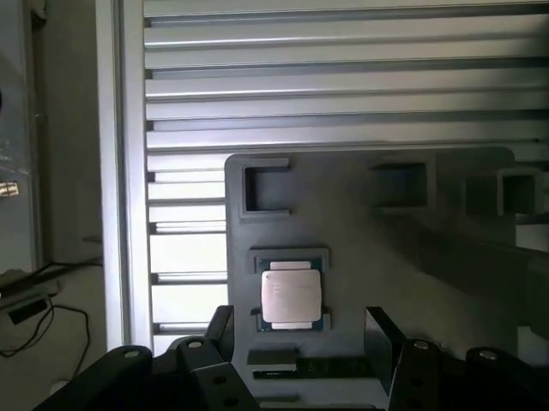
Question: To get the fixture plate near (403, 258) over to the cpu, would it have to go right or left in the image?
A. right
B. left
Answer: B. left

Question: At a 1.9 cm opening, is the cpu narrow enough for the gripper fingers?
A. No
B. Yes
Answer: A. No

